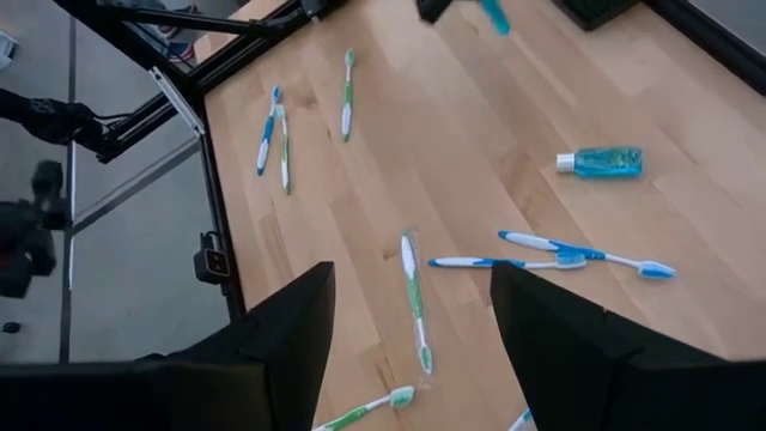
| gap fingertips the blue-and-white toothbrush at (570, 261) (cm) | 39.5 |
